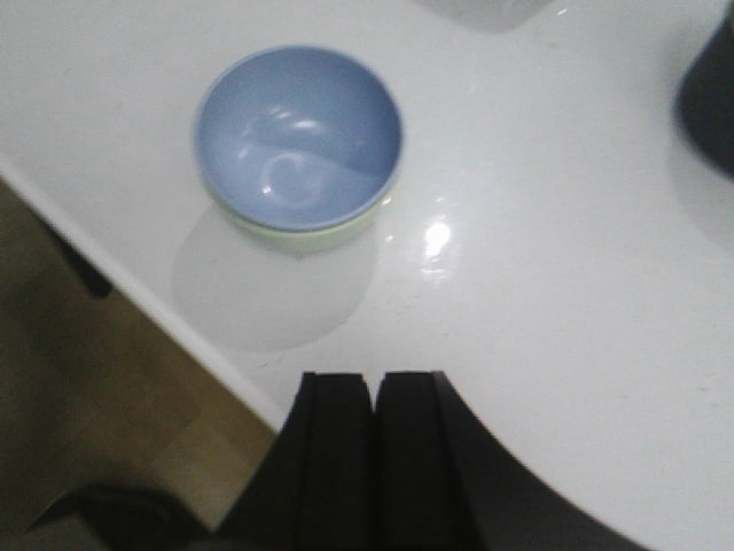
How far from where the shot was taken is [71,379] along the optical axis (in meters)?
1.132

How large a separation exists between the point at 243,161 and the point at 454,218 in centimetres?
16.1

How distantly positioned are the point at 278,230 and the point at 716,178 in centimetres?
35.1

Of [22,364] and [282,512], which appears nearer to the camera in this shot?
[282,512]

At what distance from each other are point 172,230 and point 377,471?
354mm

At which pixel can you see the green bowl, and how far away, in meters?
[302, 239], 0.353 meters

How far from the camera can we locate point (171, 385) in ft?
3.708

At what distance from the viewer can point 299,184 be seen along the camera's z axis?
41.5 centimetres

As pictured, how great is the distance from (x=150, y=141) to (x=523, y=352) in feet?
1.063

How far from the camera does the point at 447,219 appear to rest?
42.4cm

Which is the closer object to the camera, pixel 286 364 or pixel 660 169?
pixel 286 364

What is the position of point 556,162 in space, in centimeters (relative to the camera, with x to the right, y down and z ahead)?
(15.5, -8.0, 45.5)

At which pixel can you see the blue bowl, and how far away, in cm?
[299, 136], 42.4 cm

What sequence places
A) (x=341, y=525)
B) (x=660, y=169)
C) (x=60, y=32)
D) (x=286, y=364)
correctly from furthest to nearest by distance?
(x=60, y=32), (x=660, y=169), (x=286, y=364), (x=341, y=525)

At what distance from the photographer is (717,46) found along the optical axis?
0.429 meters

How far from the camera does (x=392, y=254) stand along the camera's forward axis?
40.8 cm

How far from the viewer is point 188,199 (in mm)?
425

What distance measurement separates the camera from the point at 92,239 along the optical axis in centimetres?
40.6

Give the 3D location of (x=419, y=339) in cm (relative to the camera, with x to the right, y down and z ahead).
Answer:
(3.7, 5.1, 37.6)
